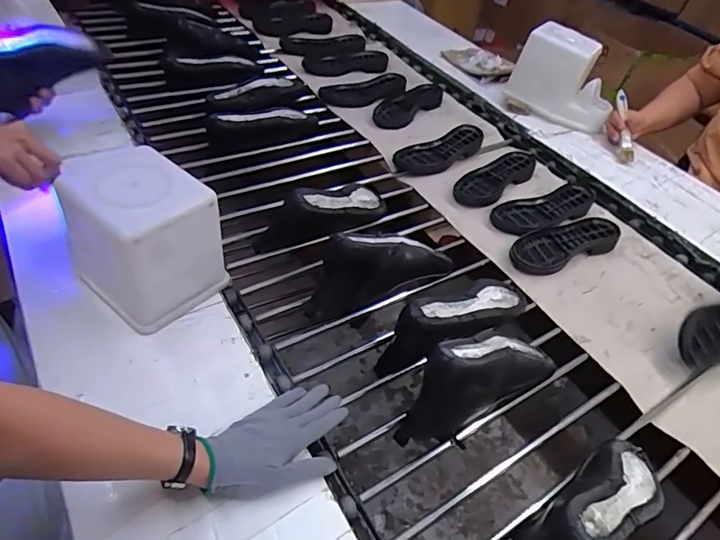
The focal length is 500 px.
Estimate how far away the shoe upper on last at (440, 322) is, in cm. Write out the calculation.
Edges: (374, 367), (526, 299)
Real size ≈ 23.8 cm
Size in the image = √((526 - 374)² + (367 - 299)²) = 167 px
Distance from the camera = focal length × real size / size in the image = 500 × 23.8 / 167 = 71.3 cm
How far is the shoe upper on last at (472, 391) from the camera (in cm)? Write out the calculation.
Edges: (394, 440), (543, 352)
Real size ≈ 22.0 cm
Size in the image = √((543 - 394)² + (440 - 352)²) = 173 px
Distance from the camera = focal length × real size / size in the image = 500 × 22.0 / 173 = 63.6 cm
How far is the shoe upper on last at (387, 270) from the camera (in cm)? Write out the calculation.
Edges: (305, 313), (447, 256)
Real size ≈ 23.4 cm
Size in the image = √((447 - 305)² + (313 - 256)²) = 153 px
Distance from the camera = focal length × real size / size in the image = 500 × 23.4 / 153 = 76.5 cm
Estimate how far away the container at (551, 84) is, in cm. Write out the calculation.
Edges: (514, 64), (612, 108)
Real size ≈ 25.3 cm
Size in the image = √((612 - 514)² + (108 - 64)²) = 107 px
Distance from the camera = focal length × real size / size in the image = 500 × 25.3 / 107 = 118.2 cm
